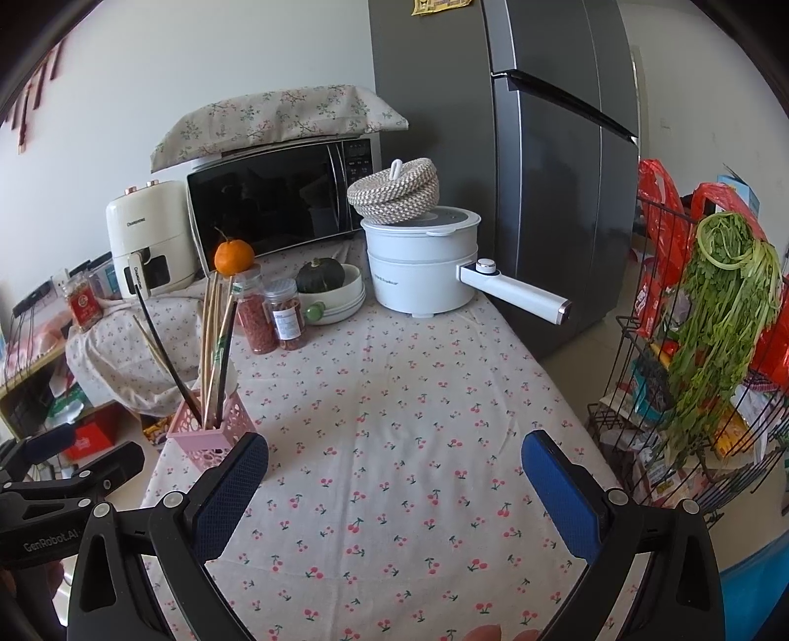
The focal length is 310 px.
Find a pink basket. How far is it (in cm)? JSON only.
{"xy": [206, 448], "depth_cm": 26.1}
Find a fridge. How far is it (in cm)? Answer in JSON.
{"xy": [557, 176], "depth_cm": 55.9}
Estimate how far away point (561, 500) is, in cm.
7.6
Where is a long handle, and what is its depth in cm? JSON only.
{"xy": [552, 308], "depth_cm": 40.1}
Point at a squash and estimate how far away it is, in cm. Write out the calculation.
Location: (321, 274)
Endpoints: (297, 275), (344, 275)
Size in the image = 344 − 297 = 47 px
Real size ≈ 9.3 cm
Depth = focal length × real size ÷ size in the image = 310 × 9.3 ÷ 47 = 61.3 cm
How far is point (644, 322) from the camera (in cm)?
31.0
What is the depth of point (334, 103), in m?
0.512
